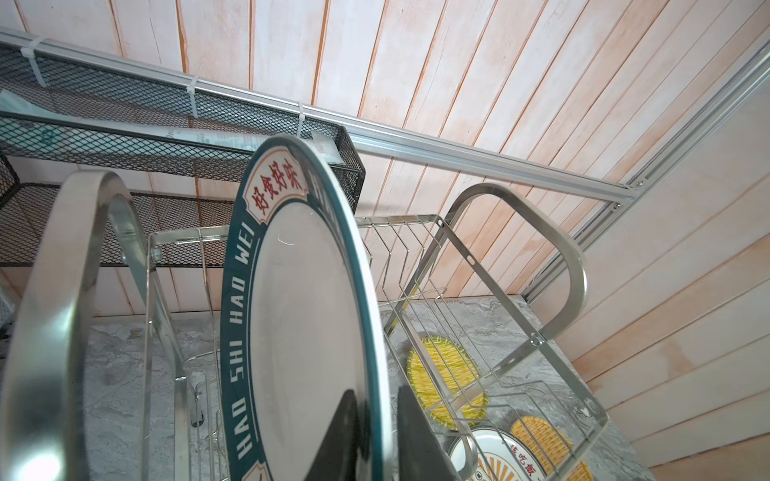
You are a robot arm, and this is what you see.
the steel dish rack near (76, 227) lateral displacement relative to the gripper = Left 11 centimetres.
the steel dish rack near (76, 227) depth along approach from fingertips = 3 centimetres.
